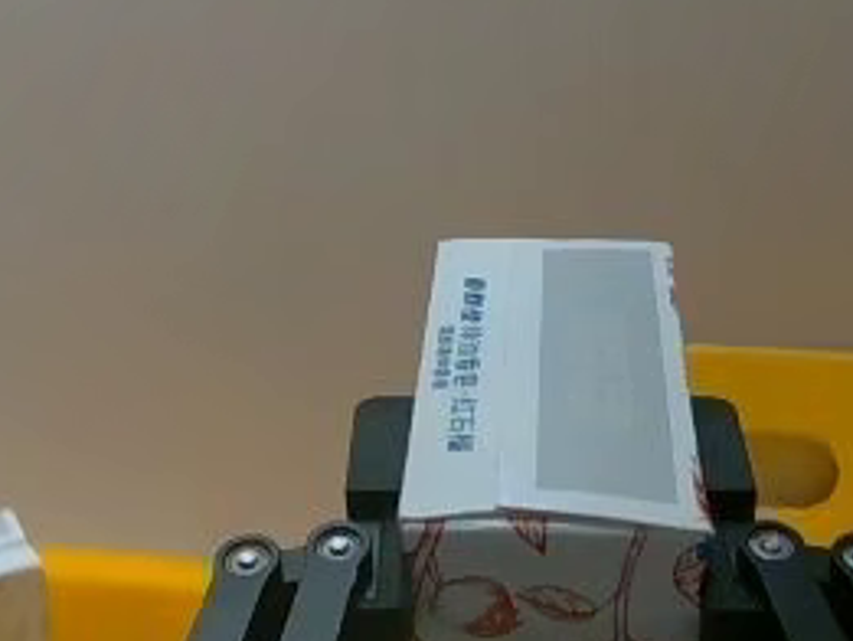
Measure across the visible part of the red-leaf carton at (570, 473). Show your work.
True size ~ 3.5 cm
Endpoints: (405, 480), (699, 469)
Size in pixels = sqrt((699 - 405)**2 + (480 - 469)**2) = 294 px
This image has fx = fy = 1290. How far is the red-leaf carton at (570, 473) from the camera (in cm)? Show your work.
Distance from the camera = focal length * true size / size in pixels = 1290 * 3.5 / 294 = 15.4 cm
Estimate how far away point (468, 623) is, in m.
0.154
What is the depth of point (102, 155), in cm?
43.8
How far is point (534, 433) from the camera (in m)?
0.157
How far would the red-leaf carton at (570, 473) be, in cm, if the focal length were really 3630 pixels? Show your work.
Distance from the camera = focal length * true size / size in pixels = 3630 * 3.5 / 294 = 43.2 cm
